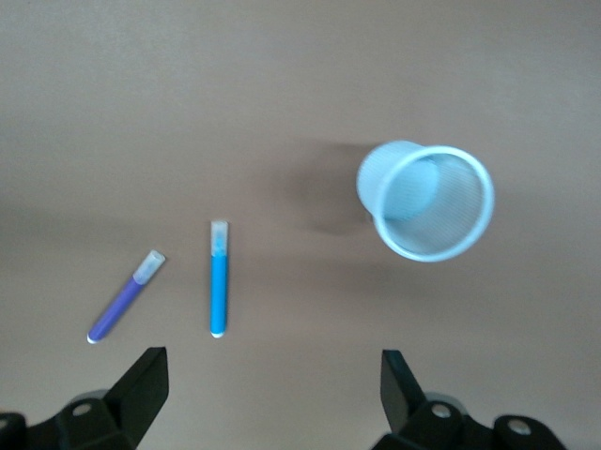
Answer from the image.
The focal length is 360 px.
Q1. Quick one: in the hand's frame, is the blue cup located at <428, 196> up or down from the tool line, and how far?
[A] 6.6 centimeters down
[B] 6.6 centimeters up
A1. B

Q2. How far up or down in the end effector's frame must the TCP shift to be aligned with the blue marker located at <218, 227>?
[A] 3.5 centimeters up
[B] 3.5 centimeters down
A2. A

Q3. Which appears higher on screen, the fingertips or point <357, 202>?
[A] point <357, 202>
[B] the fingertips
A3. A

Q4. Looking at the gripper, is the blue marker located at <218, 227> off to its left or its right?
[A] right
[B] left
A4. B

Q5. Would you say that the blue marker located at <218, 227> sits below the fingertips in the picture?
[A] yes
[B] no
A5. B

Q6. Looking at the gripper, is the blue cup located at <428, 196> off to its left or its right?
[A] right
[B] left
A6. A

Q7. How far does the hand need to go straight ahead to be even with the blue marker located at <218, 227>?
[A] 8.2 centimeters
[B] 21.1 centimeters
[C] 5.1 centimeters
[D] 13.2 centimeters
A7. B

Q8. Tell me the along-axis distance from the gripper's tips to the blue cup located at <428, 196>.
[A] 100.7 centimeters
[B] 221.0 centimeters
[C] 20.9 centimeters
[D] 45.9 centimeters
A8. C

